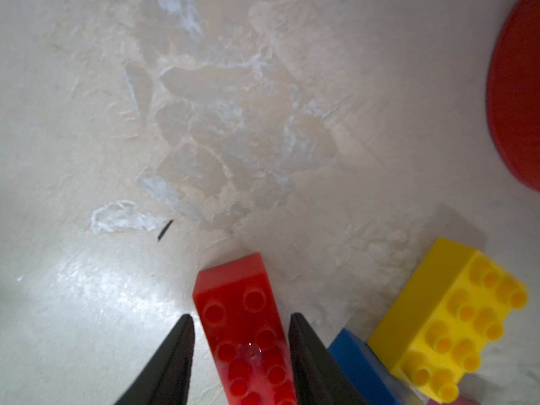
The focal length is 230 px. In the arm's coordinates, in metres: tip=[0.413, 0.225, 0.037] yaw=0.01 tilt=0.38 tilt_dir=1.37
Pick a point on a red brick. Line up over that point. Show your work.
Red brick: at (244, 333)
Where the gripper would land: (243, 330)
Gap right in the picture ≈ 0.000 m
Gap up in the picture ≈ 0.002 m
Picture right, in the arm's axes = (cos(yaw), sin(yaw)) = (cos(0.01), sin(0.01)) = (1.000, 0.010)
Picture up, in the arm's axes = (-sin(yaw), cos(yaw)) = (-0.010, 1.000)
Move = gap right × picture right + gap up × picture up = 0.000 × (1.000, 0.010) + 0.002 × (-0.010, 1.000) = (0.000, 0.002) m
Target = tip + move = (0.413, 0.225) + (0.000, 0.002) = (0.413, 0.227) m
Length of the move = √(0.000² + 0.002²) = 0.002 m
Lined up to begin with (within 0.02 m)? 0.002 < 0.02, so yes
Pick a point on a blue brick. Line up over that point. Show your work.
Blue brick: at (352, 361)
Where the gripper would land: (243, 330)
Gap right in the picture ≈ 0.051 m
Gap up in the picture ≈ -0.020 m
Picture right, in the arm's axes = (cos(yaw), sin(yaw)) = (cos(0.01), sin(0.01)) = (1.000, 0.010)
Picture up, in the arm's axes = (-sin(yaw), cos(yaw)) = (-0.010, 1.000)
Move = gap right × picture right + gap up × picture up = 0.051 × (1.000, 0.010) + (-0.020) × (-0.010, 1.000) = (0.051, -0.019) m
Target = tip + move = (0.413, 0.225) + (0.051, -0.019) = (0.464, 0.206) m
Length of the move = √(0.051² + (-0.019)²) = 0.054 m
Lined up to begin with (within 0.02 m)? 0.054 ≥ 0.02, so no
